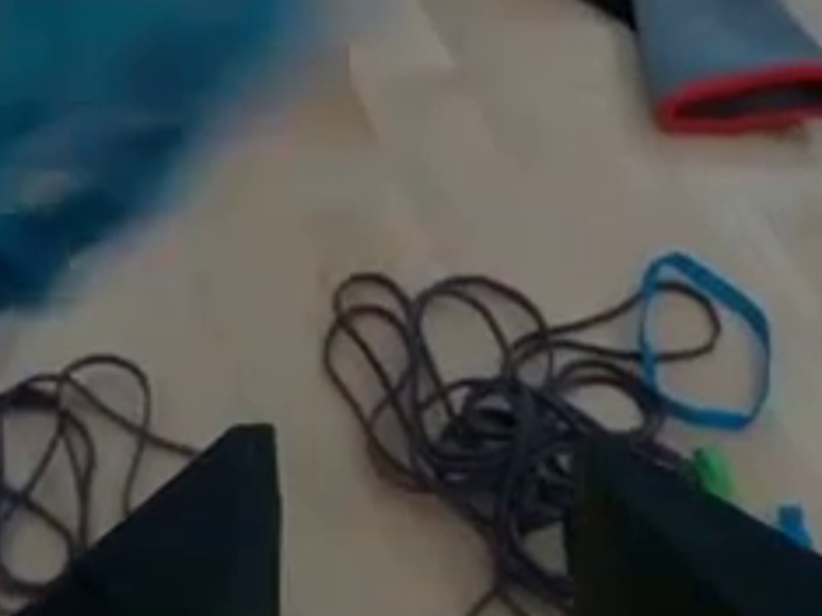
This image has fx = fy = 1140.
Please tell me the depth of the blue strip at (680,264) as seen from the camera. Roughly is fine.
Depth: 41 centimeters.

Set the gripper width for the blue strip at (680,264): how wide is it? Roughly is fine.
About 5 centimeters across.

